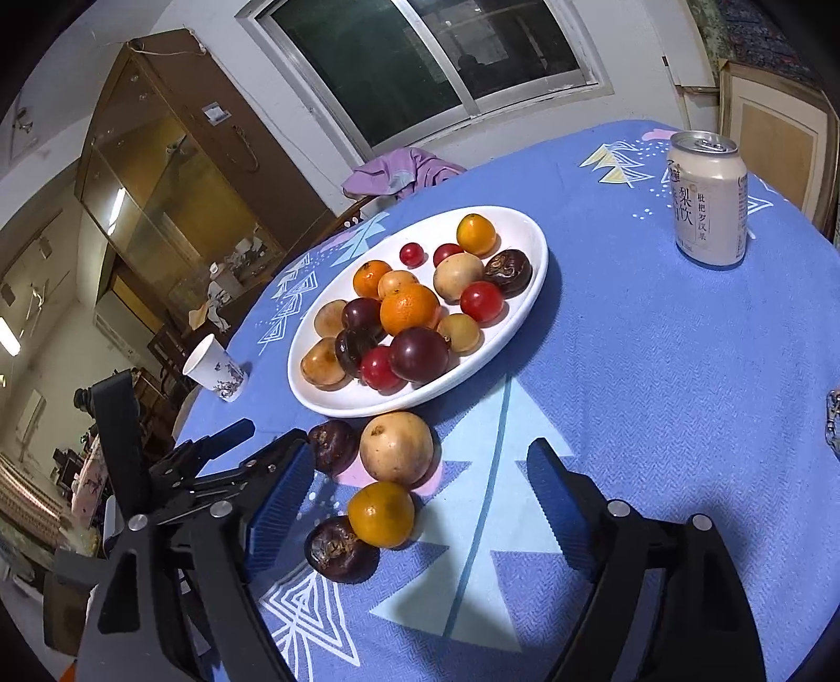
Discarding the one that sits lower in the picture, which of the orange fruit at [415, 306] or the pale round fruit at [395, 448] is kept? the orange fruit
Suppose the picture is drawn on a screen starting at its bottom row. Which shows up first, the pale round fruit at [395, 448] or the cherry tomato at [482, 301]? the pale round fruit
